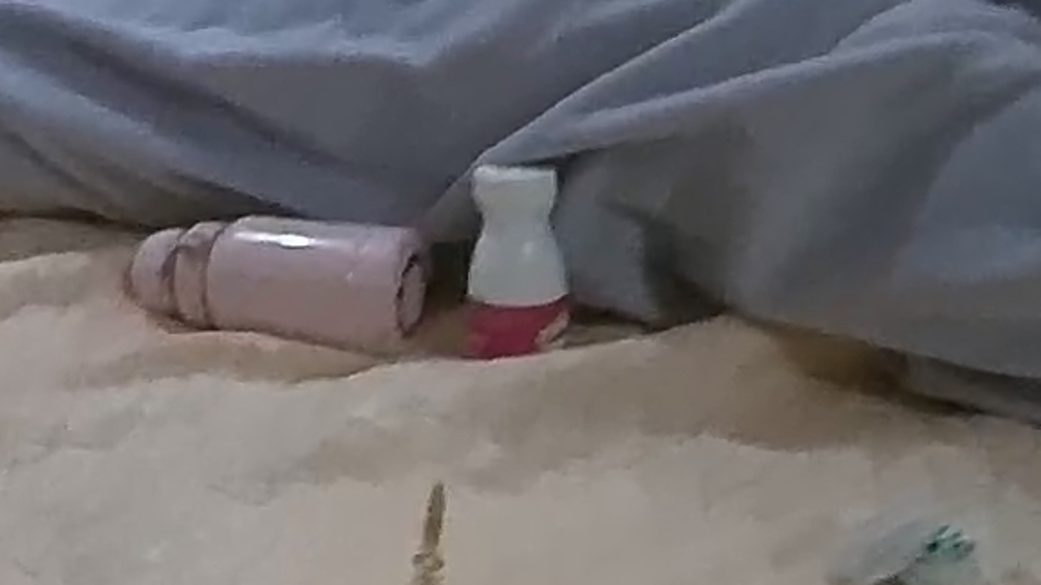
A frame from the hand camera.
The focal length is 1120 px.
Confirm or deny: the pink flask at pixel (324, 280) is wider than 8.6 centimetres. no
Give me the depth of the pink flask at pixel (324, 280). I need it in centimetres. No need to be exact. Roughly 54 centimetres from the viewpoint.
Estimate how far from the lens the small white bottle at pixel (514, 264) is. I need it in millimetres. 517 millimetres.
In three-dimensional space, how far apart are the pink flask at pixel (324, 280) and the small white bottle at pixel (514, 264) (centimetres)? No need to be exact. Roughly 9 centimetres in a straight line.
